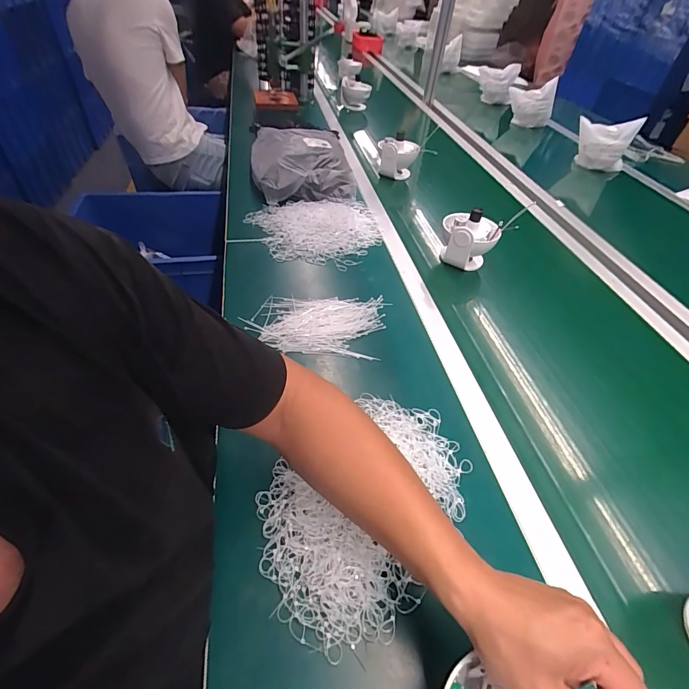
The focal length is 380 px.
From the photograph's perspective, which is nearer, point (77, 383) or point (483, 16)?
point (77, 383)

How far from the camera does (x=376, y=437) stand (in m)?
0.350

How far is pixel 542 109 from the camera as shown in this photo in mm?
1530

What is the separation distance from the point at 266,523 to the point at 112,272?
311 millimetres

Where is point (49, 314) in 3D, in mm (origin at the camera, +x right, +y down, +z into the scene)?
(-158, -16, 205)

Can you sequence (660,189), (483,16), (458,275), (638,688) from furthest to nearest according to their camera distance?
(483,16) > (660,189) > (458,275) > (638,688)

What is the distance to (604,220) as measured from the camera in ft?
4.323

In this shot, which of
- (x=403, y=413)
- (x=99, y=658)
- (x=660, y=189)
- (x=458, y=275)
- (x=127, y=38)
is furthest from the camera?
(x=660, y=189)

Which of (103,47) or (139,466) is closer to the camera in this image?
(139,466)

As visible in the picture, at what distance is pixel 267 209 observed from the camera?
2.913ft

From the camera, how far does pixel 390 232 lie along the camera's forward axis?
0.897 m

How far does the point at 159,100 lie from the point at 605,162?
4.829ft

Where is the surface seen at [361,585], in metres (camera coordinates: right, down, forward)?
(0.017, 0.238, 0.377)

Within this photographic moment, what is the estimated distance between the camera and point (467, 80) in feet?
6.602

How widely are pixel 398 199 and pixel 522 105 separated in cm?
94.3

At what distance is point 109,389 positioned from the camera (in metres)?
0.233

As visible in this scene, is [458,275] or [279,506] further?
[458,275]

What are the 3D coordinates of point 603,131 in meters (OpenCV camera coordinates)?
(0.809, -0.666, 1.196)

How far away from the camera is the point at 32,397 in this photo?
19.5 cm

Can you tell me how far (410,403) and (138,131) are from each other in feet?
4.372

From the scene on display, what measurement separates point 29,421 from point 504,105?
2138 mm

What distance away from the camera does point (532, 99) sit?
1515 mm

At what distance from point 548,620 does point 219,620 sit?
0.290 metres
